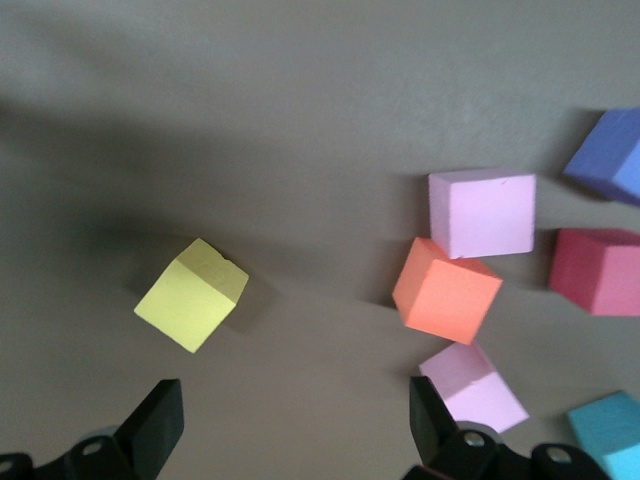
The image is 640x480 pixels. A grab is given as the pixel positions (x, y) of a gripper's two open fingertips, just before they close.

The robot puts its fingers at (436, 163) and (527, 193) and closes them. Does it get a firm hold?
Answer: No

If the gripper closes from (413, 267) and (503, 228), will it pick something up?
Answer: No

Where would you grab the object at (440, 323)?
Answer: [[412, 237], [502, 258]]

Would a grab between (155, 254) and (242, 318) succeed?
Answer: Yes

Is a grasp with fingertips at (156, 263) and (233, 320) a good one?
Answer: Yes

